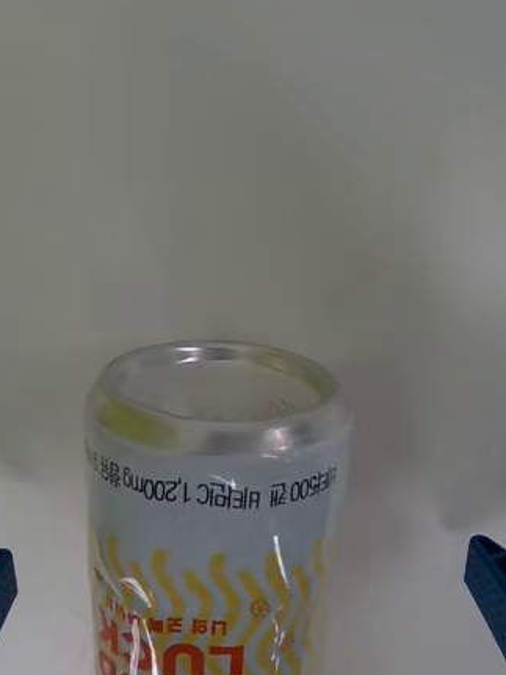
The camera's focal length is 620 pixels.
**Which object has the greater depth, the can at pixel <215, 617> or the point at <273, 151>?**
The point at <273, 151>

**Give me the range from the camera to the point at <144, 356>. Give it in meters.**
0.147 m

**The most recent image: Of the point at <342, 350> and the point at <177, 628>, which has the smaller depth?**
The point at <177, 628>

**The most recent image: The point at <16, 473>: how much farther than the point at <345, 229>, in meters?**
0.029 m

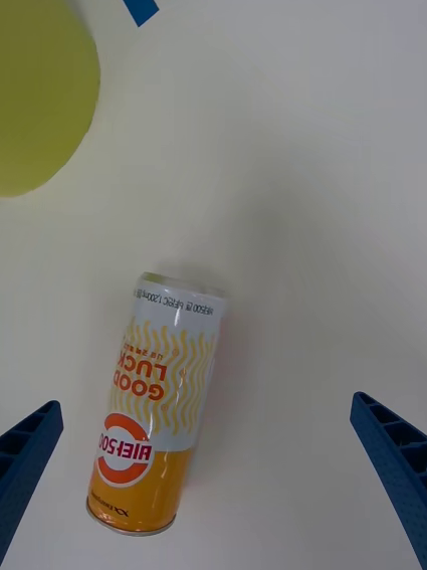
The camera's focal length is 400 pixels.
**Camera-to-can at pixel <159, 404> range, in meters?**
0.197 m

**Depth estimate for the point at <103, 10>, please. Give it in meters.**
0.293 m

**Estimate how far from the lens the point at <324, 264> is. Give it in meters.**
0.227 m

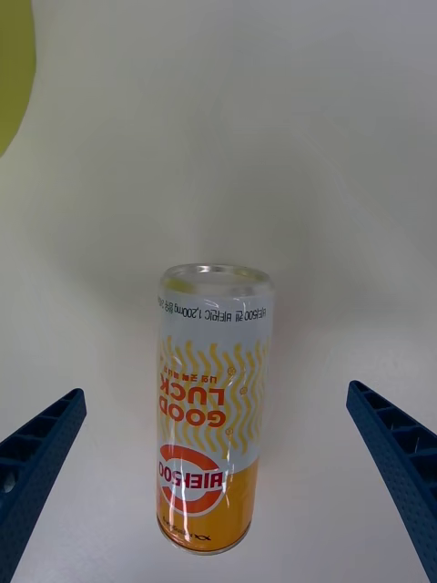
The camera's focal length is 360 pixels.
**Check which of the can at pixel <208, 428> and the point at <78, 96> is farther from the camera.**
The point at <78, 96>

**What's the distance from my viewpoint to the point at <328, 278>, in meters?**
0.174 m

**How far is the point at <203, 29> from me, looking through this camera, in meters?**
0.163 m

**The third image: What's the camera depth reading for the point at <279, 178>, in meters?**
0.169 m

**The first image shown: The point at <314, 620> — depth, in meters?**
0.118 m

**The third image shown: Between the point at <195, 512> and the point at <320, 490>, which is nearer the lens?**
The point at <195, 512>

